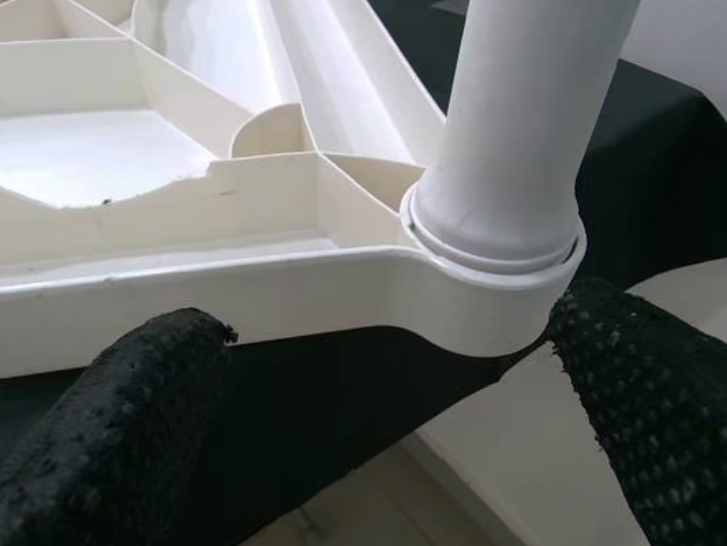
the corner socket at [491, 291] distance from lens (cm): 15.5
range the spot at [555, 261] to the corner socket at [491, 291] (cm): 2.1
estimated depth of the spot at [555, 261] (cm): 15.8
lens-to-spot at [176, 373] distance (cm): 7.7
the spot at [336, 217] camera range (cm): 19.2
closer one (the spot at [83, 122], the spot at [87, 292]): spot at [87, 292]
